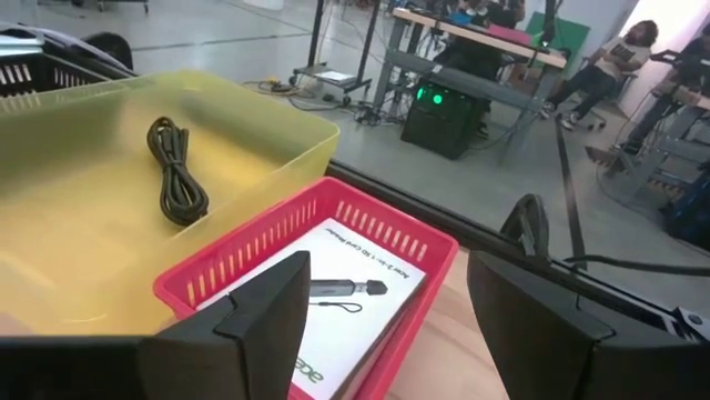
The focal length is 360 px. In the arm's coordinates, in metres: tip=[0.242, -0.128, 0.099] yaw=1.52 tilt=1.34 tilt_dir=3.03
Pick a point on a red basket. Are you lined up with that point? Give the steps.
Red basket: pixel (366, 239)
Going straight down, the gripper lands: below the image
Gap right in the image ~ 0.020 m
Gap up in the image ~ 0.121 m
Image right, in the arm's axes = (cos(yaw), sin(yaw)) = (cos(1.52), sin(1.52)) = (0.051, 0.999)
Image up, in the arm's axes = (-sin(yaw), cos(yaw)) = (-0.999, 0.051)
Move = gap right * image right + gap up * image up = 0.020 * (0.051, 0.999) + 0.121 * (-0.999, 0.051) = (-0.120, 0.026) m
New position = tip + move = (0.242, -0.128) + (-0.120, 0.026) = (0.122, -0.102) m
Distance to move = sqrt((-0.120)**2 + 0.026**2) = 0.123 m
Lined up (within 0.02 m)? 0.123 >= 0.02, so no
